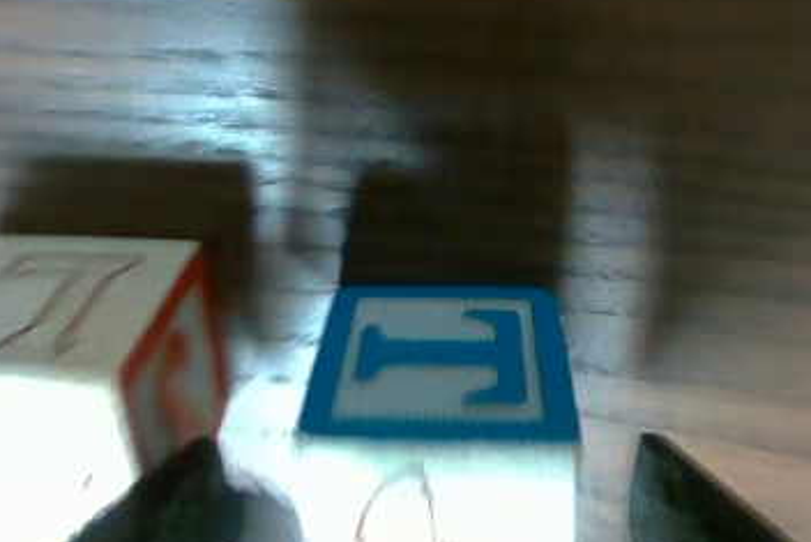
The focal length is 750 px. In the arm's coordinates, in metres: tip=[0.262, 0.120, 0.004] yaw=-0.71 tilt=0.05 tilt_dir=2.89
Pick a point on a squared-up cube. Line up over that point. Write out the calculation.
Squared-up cube: pixel (26, 393)
Where the gripper would land: (415, 504)
Offset right in the image ≈ -0.041 m
Offset up in the image ≈ 0.023 m
Image right, in the arm's axes = (cos(yaw), sin(yaw)) = (cos(-0.71), sin(-0.71)) = (0.758, -0.652)
Image up, in the arm's axes = (-sin(yaw), cos(yaw)) = (0.652, 0.758)
Move = offset right × image right + offset up × image up = -0.041 × (0.758, -0.652) + 0.023 × (0.652, 0.758) = (-0.016, 0.044) m
New position = tip + move = (0.262, 0.120) + (-0.016, 0.044) = (0.246, 0.164) m
Length of the move = √((-0.016)² + 0.044²) = 0.047 m
Lined up already (within 0.02 m)? 0.047 ≥ 0.02, so no
